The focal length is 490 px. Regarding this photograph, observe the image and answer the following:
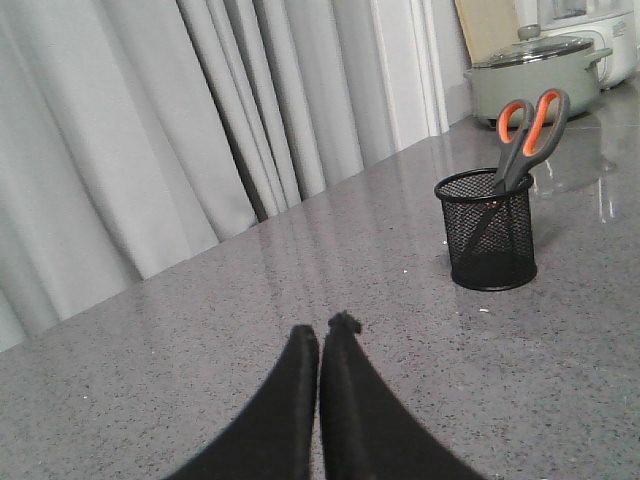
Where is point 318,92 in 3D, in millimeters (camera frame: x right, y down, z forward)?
(-4, -241, 932)

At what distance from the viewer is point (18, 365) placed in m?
0.53

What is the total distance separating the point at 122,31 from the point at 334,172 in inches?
18.14

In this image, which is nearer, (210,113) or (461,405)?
(461,405)

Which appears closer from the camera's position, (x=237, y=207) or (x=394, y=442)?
(x=394, y=442)

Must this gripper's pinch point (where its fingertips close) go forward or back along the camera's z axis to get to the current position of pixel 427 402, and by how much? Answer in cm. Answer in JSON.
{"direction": "forward", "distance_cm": 23.4}

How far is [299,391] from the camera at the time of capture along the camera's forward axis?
8.3 centimetres

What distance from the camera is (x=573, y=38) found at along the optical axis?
39.88 inches

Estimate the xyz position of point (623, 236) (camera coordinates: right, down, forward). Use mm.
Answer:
(312, 17, 514)

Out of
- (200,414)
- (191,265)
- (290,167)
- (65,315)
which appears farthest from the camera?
(290,167)

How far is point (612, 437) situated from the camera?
0.957ft

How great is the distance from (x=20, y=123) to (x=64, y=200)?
100 millimetres

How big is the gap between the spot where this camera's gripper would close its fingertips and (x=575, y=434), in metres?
0.26

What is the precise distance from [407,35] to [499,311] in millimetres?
782

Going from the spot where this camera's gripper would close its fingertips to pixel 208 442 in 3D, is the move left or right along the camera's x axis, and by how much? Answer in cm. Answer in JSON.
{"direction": "left", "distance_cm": 8.1}

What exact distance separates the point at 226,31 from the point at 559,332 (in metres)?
0.62

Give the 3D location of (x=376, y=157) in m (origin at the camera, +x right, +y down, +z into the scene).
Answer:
(0.120, -0.135, 1.060)

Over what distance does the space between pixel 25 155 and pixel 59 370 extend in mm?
247

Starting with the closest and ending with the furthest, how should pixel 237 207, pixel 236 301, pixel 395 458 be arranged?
pixel 395 458
pixel 236 301
pixel 237 207

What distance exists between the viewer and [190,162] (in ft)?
2.51

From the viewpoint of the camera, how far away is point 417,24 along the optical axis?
3.462 ft

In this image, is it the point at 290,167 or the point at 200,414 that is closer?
the point at 200,414

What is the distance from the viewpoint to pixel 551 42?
1021 mm

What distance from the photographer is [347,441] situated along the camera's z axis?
70 mm

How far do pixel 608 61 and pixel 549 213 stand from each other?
751 mm

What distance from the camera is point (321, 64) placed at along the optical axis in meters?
0.92

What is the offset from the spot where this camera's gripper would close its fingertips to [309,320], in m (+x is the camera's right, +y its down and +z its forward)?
(-0.011, 0.067, 0.373)
